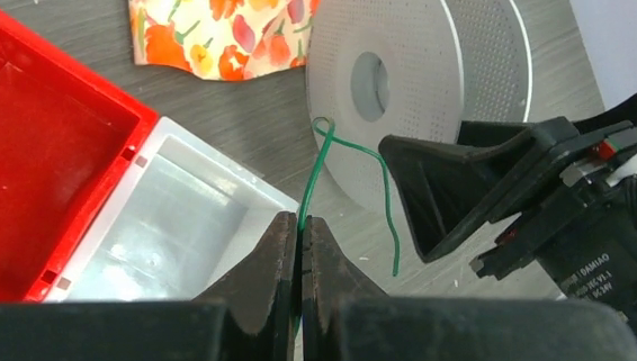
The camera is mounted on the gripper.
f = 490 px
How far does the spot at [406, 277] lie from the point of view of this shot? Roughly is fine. 52 cm.
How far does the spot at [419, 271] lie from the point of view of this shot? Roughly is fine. 52 cm.
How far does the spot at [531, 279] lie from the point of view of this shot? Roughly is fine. 60 cm.
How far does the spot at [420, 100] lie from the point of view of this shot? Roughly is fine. 34 cm.
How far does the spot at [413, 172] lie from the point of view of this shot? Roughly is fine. 27 cm.
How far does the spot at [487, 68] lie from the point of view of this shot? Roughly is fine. 35 cm.
